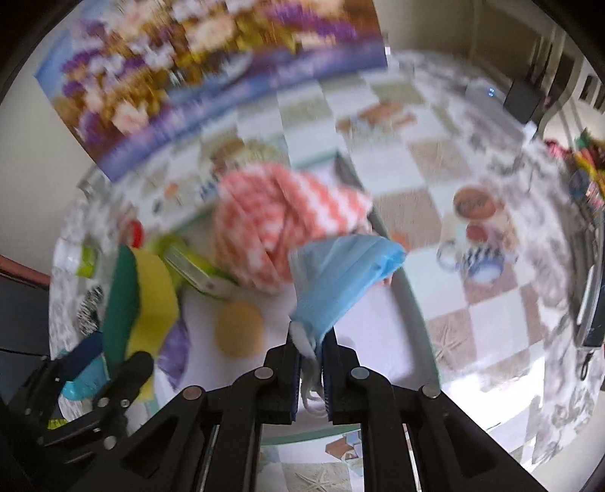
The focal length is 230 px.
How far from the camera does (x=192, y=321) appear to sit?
0.225 metres

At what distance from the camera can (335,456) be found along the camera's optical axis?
16.2 centimetres

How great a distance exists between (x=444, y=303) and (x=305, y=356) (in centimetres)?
14.3

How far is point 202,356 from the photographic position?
213mm

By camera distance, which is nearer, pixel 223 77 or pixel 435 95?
pixel 435 95

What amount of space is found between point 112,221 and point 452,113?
0.591 metres

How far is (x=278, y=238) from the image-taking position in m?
0.194

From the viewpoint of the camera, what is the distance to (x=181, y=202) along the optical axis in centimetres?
27.5

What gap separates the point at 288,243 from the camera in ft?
0.602

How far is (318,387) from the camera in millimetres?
100

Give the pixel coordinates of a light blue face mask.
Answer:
(340, 273)

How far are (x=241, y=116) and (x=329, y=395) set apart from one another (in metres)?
0.363

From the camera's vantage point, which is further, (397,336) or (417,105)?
(417,105)

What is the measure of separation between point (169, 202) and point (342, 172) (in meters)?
0.241

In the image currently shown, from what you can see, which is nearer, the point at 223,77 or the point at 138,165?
the point at 223,77

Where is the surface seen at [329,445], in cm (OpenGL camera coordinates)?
(2.1, -16.3, -16.6)

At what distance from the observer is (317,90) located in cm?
26.6

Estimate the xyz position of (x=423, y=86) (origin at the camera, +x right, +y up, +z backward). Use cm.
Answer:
(16.9, 26.1, -22.8)
